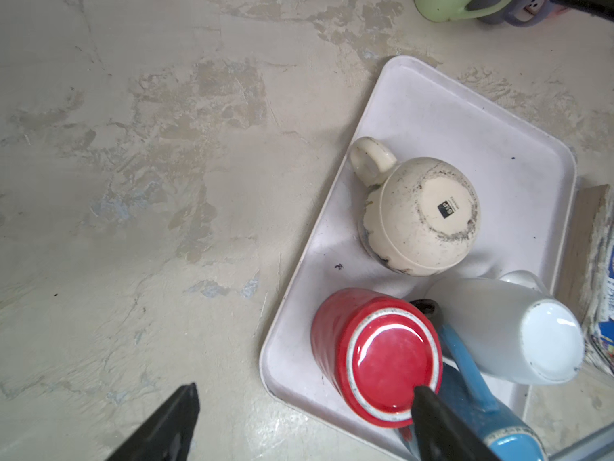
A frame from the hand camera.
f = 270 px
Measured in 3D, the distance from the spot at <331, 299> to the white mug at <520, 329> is 14.6cm.
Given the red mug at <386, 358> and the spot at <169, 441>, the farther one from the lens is the red mug at <386, 358>.
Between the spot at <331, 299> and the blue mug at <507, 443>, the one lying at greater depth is the spot at <331, 299>.
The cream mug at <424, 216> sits 21.0cm from the camera.
